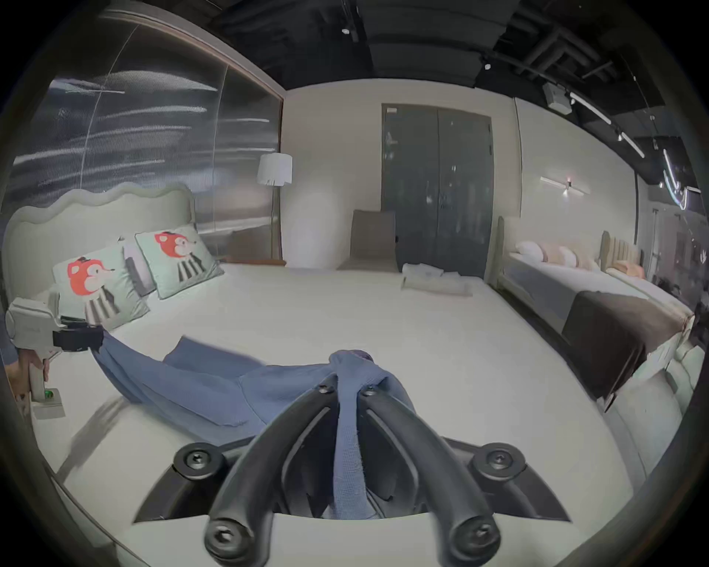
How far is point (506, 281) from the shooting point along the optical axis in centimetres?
207.3

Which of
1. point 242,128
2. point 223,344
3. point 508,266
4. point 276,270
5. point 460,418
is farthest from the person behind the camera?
point 508,266

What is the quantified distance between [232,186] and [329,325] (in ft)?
6.415

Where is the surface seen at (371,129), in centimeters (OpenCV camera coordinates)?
(21.4, -193.0, 214.6)

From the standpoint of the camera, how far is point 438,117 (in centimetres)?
194.2

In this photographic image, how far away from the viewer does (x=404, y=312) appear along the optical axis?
66.7 centimetres

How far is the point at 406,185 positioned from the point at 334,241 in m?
1.143

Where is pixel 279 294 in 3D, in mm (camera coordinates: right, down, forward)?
(-298, 40, 799)

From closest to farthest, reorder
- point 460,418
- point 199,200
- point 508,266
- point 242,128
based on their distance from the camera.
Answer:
point 460,418 < point 199,200 < point 242,128 < point 508,266

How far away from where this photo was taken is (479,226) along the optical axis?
90.95 inches

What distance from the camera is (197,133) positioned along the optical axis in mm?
1120

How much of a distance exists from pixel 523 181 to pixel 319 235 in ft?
9.387

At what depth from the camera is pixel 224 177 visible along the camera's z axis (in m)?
1.595

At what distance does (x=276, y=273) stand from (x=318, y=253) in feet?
5.515

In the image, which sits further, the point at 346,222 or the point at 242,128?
the point at 346,222

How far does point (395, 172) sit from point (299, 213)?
4.366ft

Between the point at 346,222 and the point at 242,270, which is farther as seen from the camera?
the point at 346,222

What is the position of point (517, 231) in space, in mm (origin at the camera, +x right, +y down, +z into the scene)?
(1993, -652, 2006)

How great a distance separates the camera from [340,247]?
2.668 metres

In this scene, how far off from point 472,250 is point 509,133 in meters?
1.762

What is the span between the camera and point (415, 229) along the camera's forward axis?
2476mm

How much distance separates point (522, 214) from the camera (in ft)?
6.866

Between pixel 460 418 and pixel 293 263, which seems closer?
pixel 460 418
